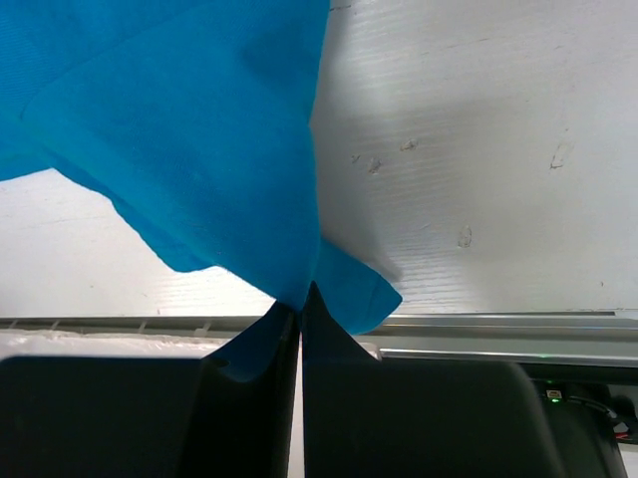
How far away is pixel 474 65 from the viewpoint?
0.379ft

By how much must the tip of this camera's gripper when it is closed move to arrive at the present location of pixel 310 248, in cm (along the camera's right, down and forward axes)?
(0.3, -1.5, -0.2)

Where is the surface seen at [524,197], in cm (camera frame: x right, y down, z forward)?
(7.7, -1.8, 14.6)

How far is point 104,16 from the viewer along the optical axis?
122 mm

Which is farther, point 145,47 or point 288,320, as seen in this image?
point 145,47

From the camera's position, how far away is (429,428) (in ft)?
0.098

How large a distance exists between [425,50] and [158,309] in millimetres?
231

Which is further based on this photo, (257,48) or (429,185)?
(429,185)

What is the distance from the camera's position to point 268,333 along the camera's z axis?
93mm

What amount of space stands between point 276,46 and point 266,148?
33mm

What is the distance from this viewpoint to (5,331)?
342 mm

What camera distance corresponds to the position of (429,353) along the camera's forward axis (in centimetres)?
23.9

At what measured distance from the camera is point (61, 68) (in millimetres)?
135

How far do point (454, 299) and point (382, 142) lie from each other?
0.098 metres

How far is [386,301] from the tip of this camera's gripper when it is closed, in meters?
0.061

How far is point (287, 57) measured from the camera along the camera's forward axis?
11.9cm

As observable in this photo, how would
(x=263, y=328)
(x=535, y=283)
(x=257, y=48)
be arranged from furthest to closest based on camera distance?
(x=535, y=283) → (x=257, y=48) → (x=263, y=328)

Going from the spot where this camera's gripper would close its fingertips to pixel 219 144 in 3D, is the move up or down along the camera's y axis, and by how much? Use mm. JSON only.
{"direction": "up", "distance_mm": 51}

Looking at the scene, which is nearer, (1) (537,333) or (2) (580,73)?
(2) (580,73)

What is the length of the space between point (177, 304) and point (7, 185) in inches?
4.44

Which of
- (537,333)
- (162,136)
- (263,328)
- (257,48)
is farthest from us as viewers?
(537,333)

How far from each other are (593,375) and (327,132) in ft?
0.676

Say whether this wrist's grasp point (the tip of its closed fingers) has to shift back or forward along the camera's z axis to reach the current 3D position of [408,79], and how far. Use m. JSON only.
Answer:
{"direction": "back", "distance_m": 0.027}

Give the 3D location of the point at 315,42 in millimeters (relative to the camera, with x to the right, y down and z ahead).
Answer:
(-1, -61, 116)

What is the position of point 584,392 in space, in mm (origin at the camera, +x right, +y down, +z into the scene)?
(148, 83, 216)

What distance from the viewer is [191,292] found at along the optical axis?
24.2 centimetres

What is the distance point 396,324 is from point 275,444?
176 mm
